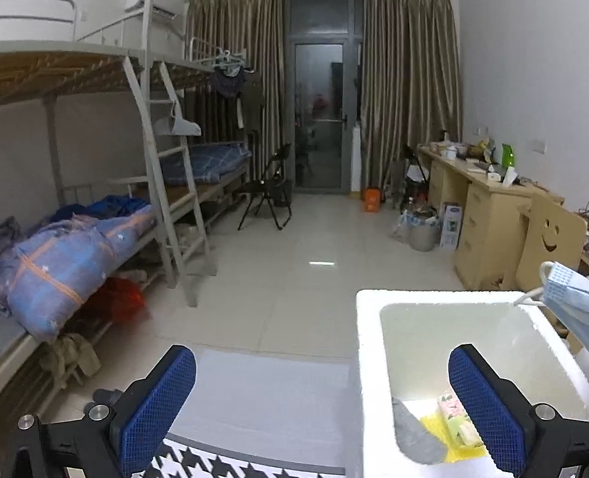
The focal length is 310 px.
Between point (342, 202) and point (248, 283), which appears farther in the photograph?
point (342, 202)

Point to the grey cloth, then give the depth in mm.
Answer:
(414, 433), 226 mm

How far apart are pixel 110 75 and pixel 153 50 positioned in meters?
1.491

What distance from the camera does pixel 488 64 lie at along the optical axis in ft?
6.986

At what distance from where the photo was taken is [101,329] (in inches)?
52.12

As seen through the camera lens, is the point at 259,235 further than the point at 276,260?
Yes

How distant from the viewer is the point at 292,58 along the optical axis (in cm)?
323.6

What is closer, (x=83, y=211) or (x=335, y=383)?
(x=335, y=383)

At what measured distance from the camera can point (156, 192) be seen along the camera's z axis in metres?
1.659

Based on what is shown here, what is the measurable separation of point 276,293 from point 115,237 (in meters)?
1.000

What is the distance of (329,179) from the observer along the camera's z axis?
3769 millimetres

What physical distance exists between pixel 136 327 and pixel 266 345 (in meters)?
0.782

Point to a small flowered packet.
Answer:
(458, 418)

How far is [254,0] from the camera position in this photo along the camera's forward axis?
2823 millimetres

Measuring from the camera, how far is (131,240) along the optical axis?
1390mm

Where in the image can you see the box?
(369, 408)

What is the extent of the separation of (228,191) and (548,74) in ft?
10.161

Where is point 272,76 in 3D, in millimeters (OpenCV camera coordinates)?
(-282, -1883, 3197)

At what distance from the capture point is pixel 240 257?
231.4 cm

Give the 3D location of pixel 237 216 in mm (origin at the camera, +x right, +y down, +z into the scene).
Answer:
(-592, -231, 3147)
